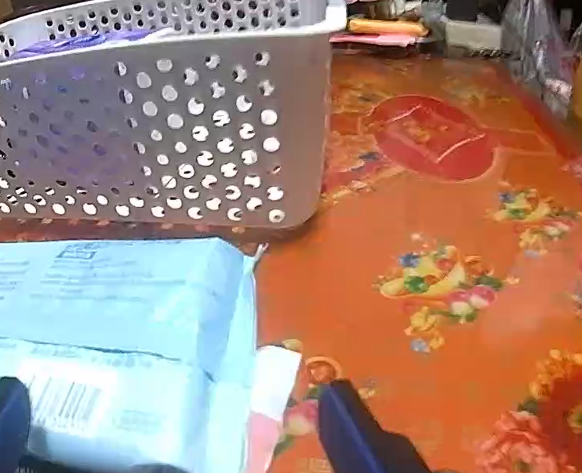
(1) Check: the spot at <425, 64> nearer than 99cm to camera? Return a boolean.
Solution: True
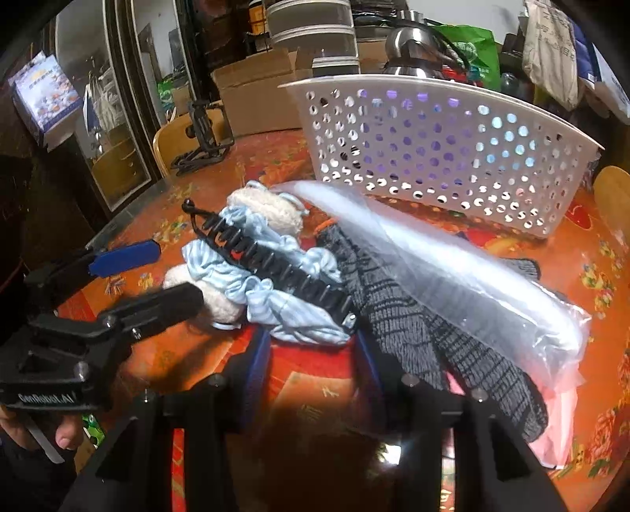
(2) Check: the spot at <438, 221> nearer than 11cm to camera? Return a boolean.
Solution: False
